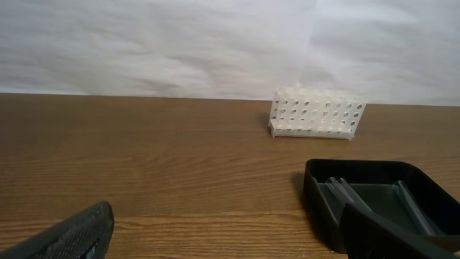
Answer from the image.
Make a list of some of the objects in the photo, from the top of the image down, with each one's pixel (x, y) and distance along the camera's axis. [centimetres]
black plastic tray: [372, 180]; 38.0 cm
clear plastic tube: [406, 198]; 35.3 cm

